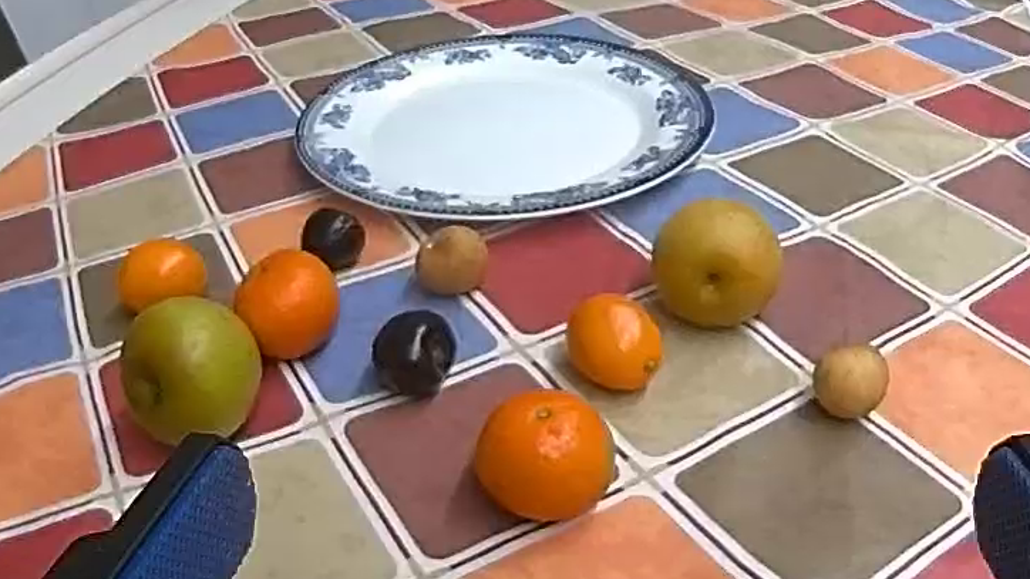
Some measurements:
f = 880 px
Which object, the blue-and-white plate or the green apple at pixel (187, 357), has more distance to the camera?
The blue-and-white plate

What distance is the orange at pixel (542, 447) from the camera at? Use centimetres.
About 23.1 cm

Determine whether the orange at pixel (542, 447) is narrower than 7 cm. (Y/N)
Y

How far is the blue-and-white plate at pixel (511, 127) to the green apple at pixel (187, 357)? Use centimetres.
About 24.6 cm

